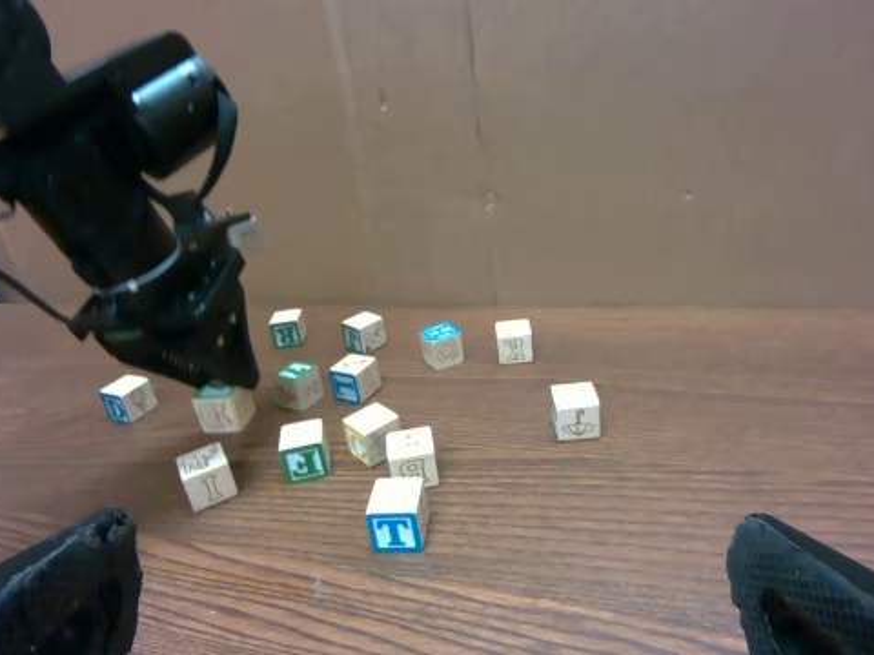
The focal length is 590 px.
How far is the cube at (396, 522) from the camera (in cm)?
33.1
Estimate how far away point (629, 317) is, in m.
0.58
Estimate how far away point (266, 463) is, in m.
0.43
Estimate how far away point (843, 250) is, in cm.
51.9
